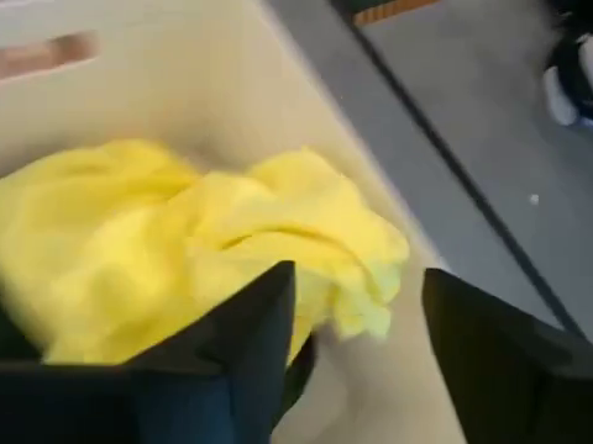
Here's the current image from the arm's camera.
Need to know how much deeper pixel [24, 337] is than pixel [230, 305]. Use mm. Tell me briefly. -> The gap is 245 millimeters.
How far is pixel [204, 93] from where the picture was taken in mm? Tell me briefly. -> Depth: 366 millimeters.
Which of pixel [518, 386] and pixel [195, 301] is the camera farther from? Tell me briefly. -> pixel [195, 301]
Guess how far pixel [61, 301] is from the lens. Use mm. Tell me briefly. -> It's roughly 245 millimeters from the lens.
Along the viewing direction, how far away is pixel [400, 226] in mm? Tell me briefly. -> Roughly 248 millimeters.
